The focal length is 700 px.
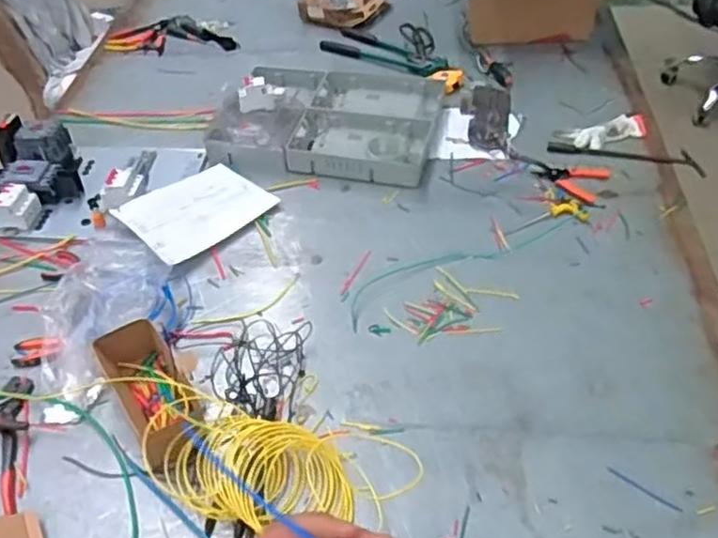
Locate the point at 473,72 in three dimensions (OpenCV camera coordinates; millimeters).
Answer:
(283, -492, 1801)

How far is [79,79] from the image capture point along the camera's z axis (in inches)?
76.85

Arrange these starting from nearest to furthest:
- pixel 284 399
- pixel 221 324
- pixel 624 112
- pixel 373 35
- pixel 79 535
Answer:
pixel 79 535, pixel 284 399, pixel 221 324, pixel 624 112, pixel 373 35

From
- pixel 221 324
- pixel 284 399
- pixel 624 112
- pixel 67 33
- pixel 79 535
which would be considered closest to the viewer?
pixel 79 535

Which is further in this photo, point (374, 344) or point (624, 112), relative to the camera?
point (624, 112)

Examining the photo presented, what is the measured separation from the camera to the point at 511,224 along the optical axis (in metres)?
1.420

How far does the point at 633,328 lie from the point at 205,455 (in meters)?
0.731

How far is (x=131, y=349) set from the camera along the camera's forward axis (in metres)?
1.150

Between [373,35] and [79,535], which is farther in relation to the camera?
[373,35]

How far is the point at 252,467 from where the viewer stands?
39.01 inches

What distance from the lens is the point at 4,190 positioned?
4.657 ft

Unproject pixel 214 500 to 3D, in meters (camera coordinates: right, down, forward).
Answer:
(-0.205, 0.329, 0.977)

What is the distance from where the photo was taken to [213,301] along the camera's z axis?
1282 millimetres

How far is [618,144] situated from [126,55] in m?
1.308

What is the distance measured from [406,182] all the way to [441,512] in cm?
71.7

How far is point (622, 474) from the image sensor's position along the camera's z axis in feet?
3.441

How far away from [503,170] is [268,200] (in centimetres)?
50.3

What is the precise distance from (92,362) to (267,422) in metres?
0.325

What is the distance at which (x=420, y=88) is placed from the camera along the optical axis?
5.555 ft

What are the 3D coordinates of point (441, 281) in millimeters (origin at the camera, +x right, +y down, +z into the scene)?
(148, 23, 1307)

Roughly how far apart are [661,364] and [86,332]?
0.942m

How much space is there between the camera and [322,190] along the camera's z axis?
149.1 centimetres

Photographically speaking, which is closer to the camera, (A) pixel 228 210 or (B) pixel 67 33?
(A) pixel 228 210
